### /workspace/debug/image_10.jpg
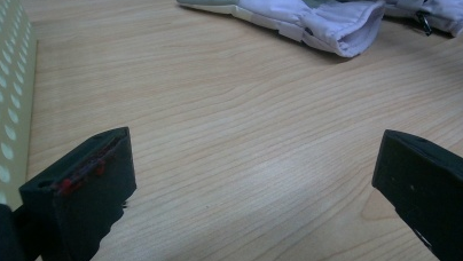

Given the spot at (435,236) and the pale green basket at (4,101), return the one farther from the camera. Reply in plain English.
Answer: The pale green basket at (4,101) is deeper.
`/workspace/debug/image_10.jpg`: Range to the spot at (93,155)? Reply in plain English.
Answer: Somewhere near 6.6cm.
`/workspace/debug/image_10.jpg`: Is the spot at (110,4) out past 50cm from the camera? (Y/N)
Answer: N.
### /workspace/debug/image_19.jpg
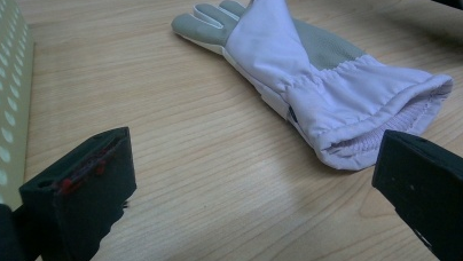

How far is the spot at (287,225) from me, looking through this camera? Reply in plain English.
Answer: Roughly 12.6cm from the viewpoint.
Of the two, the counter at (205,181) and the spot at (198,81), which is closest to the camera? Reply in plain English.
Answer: The counter at (205,181), it seems.
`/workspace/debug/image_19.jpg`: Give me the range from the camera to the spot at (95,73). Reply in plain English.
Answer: About 22.1cm.
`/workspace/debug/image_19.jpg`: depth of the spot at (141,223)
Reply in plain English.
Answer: Somewhere near 12.5cm.
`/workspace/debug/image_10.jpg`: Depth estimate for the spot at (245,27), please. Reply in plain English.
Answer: That's 29.6cm.
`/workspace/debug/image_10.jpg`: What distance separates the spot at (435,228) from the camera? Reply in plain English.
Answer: Its depth is about 6.8cm.
